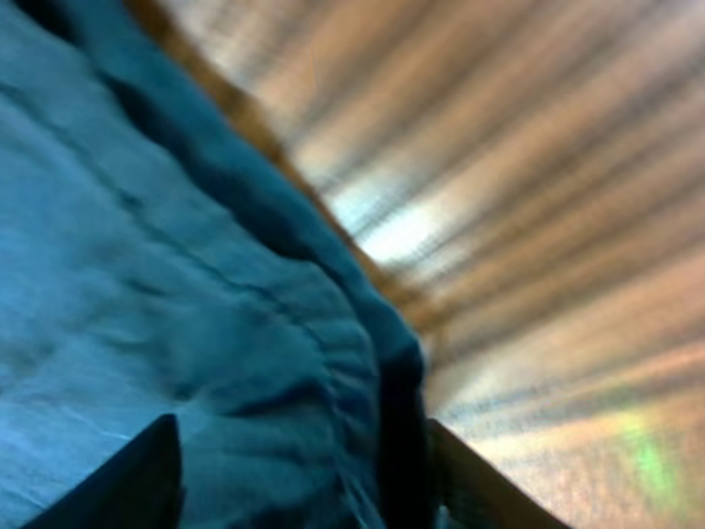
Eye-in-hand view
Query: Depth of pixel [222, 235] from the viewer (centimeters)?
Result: 7.2cm or so.
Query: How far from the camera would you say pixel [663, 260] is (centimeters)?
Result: I'd estimate 7.1cm.
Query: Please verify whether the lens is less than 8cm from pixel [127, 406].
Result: No.
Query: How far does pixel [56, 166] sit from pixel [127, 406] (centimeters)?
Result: It comes to 5.8cm.
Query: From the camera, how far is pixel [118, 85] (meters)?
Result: That's 0.058m.
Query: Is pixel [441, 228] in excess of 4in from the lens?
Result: No.
